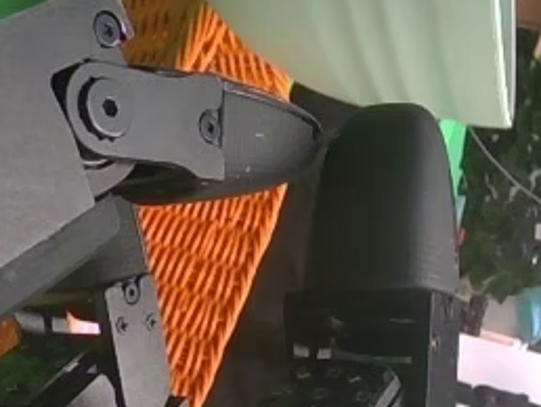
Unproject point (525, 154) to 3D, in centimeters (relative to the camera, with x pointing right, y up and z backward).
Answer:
(133.5, 25.6, -425.2)

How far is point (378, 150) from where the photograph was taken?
0.156 m

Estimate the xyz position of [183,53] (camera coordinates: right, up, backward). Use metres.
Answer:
(-0.033, 0.057, -0.330)

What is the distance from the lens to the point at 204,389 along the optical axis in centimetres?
44.2

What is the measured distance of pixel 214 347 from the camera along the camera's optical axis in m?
0.457

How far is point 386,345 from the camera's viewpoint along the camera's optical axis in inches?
5.69

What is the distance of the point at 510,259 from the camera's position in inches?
159.28

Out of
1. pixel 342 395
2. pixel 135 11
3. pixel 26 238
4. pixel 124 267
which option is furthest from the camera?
pixel 135 11

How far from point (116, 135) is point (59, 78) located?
0.037 feet

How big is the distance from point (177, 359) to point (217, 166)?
1.038 ft

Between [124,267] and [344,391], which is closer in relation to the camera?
[344,391]

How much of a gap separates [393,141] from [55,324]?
0.083m

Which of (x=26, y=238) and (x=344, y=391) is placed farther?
(x=344, y=391)

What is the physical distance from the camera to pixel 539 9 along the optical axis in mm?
2278

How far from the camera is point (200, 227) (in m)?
0.493

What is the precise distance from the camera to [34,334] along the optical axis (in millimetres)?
177

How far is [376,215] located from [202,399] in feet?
1.030

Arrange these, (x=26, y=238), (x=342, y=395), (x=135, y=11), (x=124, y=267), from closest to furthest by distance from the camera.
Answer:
(x=26, y=238) → (x=342, y=395) → (x=124, y=267) → (x=135, y=11)

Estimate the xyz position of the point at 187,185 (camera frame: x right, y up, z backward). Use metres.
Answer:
(-0.014, 0.003, -0.148)

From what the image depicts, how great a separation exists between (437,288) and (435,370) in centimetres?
1.5

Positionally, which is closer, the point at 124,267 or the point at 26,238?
the point at 26,238

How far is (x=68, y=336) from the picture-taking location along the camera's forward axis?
17.4 centimetres

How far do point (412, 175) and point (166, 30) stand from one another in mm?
219
